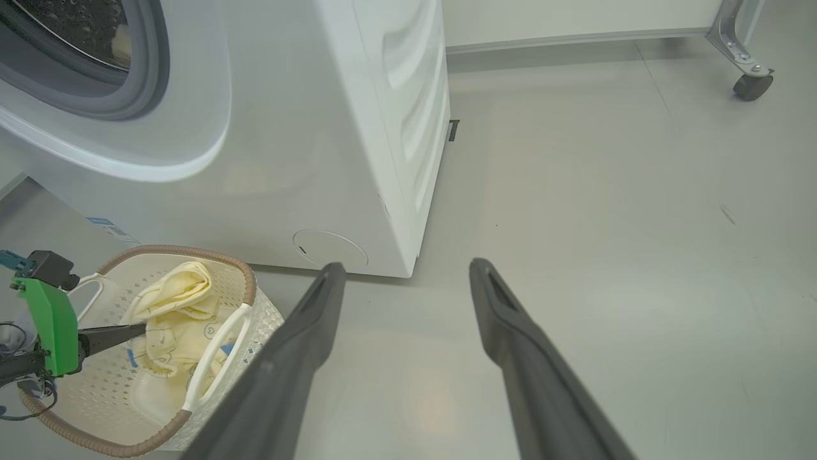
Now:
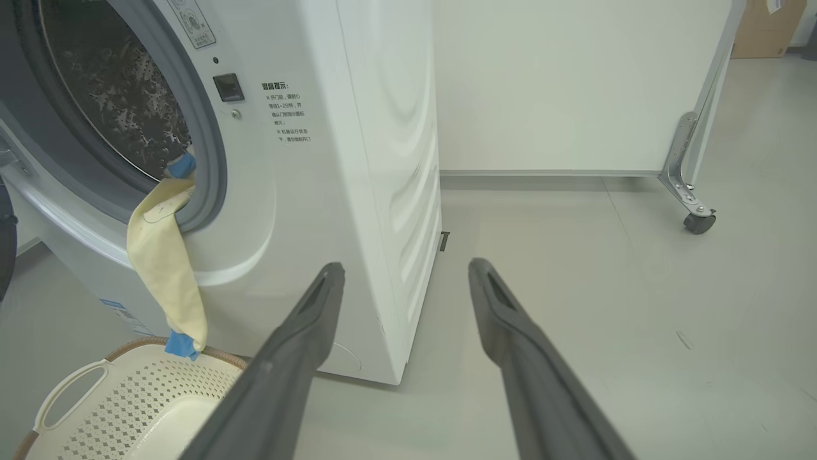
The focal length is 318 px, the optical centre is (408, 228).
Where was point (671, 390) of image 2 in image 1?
[712, 266]
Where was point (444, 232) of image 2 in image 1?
[453, 121]
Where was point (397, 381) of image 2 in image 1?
[408, 274]
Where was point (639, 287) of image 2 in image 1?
[679, 161]
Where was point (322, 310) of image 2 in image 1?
on the gripper
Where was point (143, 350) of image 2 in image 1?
[136, 260]
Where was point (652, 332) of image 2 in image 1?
[692, 207]
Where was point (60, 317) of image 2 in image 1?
[62, 246]
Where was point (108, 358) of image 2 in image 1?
[100, 271]
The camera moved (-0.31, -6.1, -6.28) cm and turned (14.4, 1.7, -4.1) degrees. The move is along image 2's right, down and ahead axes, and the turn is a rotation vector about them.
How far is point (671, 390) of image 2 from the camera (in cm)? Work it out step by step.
Match in image 1: (712, 266)
Lens distortion: too large to triangulate
Depth by eye ≈ 45.7 cm
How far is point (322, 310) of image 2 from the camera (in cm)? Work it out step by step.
Match in image 1: it moves with the camera, so can't triangulate
Depth by eye ≈ 8.4 cm
